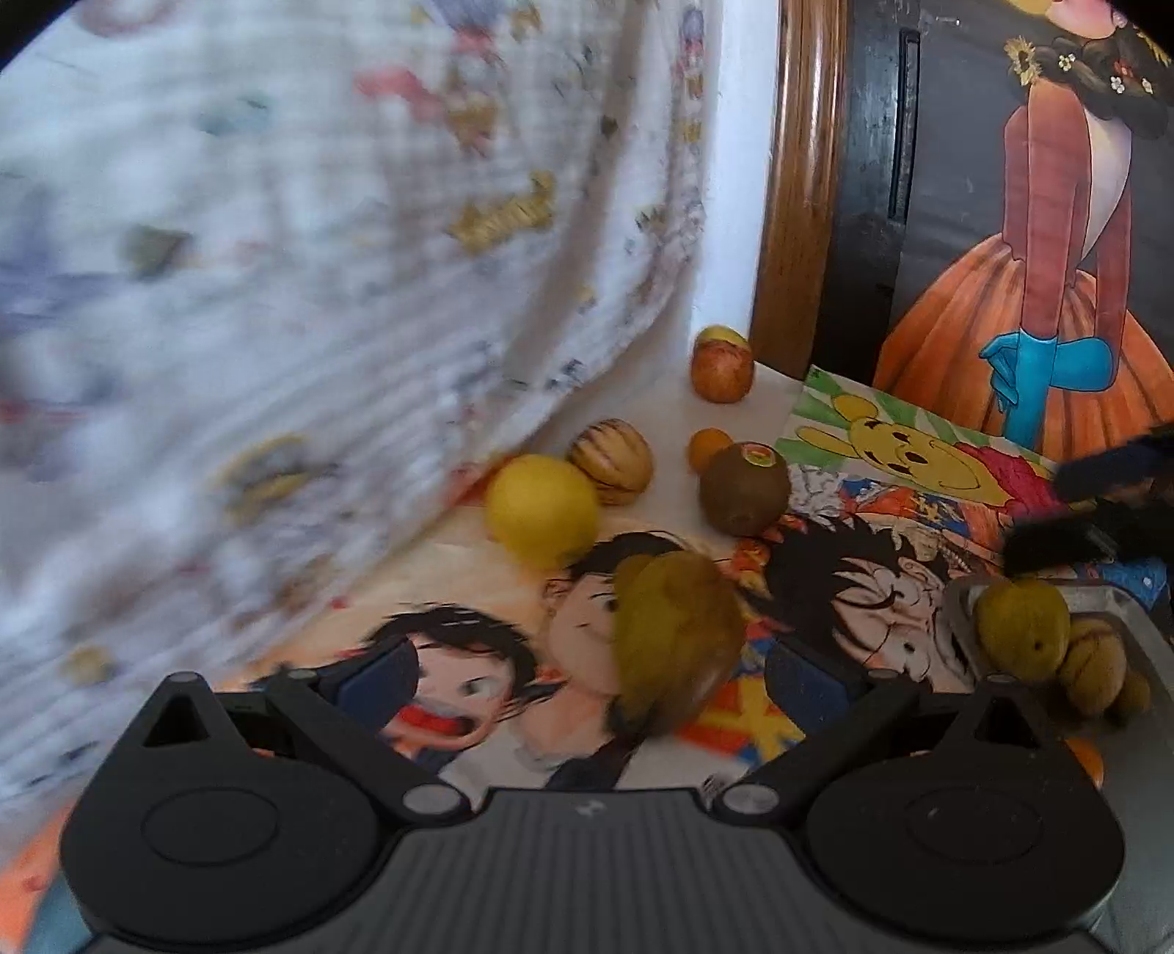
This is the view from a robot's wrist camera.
Versus the green fruit at (1023, 627), is the stickered kiwi at (745, 487) further right or further left in the image? left
Horizontally, relative to the green fruit at (1023, 627), is the striped melon-like fruit at (613, 458) left or right in the picture? left
Is the lemon at (543, 509) too wide to fit in a gripper that opens to 2.6 cm? Yes
When the green fruit at (1023, 627) is moved to the lemon at (543, 509), does it go right or left in the photo? left
To get to the red apple at (723, 366), what vertical direction in the photo does the green fruit at (1023, 627) need to move in? up
Is the stickered kiwi at (745, 487) narrow enough to be grasped by fingers that can open only to 7.6 cm? Yes
Okay, so there's the blurred brown-green kiwi at (678, 638). Is the stickered kiwi at (745, 487) closer to the camera than that, or farther? farther
Seen from the wrist camera, is moving the lemon at (543, 509) toward the red apple at (723, 366) a move to the right or to the left? right
